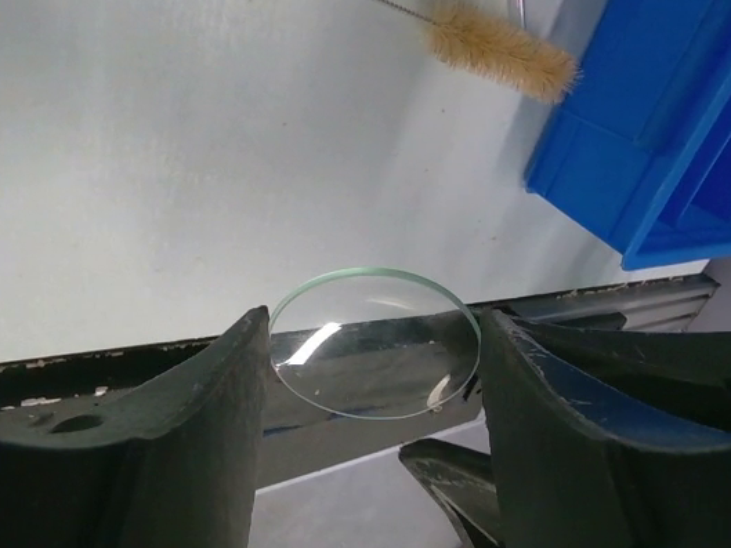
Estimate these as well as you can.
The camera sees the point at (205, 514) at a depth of 86 mm.
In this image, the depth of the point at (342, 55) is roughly 219 mm.
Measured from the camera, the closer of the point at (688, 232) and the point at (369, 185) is the point at (369, 185).
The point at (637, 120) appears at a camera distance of 263 mm.
